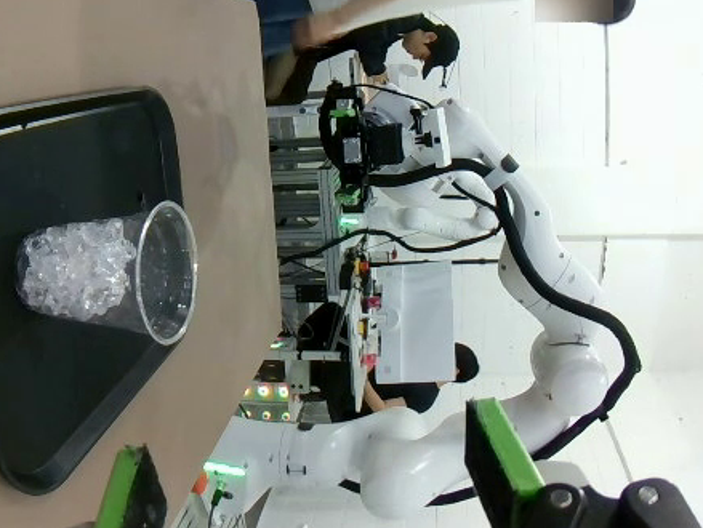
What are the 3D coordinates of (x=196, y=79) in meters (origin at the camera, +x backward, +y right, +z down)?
(-0.645, -0.181, -0.221)

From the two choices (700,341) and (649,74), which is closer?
(649,74)

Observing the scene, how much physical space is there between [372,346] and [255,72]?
7.102 ft

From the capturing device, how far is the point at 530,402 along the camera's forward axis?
867 mm

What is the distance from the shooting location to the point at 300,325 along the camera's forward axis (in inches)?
127.18

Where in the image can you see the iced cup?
(104,271)

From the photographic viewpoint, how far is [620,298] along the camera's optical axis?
399.4cm

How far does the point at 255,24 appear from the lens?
864mm

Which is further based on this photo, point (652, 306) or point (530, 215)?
point (652, 306)

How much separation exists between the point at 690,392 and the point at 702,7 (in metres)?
2.791

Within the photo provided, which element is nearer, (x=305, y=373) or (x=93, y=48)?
(x=93, y=48)

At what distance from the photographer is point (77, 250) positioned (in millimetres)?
337

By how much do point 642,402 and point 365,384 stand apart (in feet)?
7.501

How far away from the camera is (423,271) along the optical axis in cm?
293.7

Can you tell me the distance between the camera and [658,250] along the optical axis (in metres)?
3.823

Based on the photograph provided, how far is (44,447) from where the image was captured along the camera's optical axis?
0.376m

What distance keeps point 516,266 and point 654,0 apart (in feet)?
11.666

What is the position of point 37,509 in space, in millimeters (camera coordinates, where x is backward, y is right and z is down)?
(-364, -235, 186)
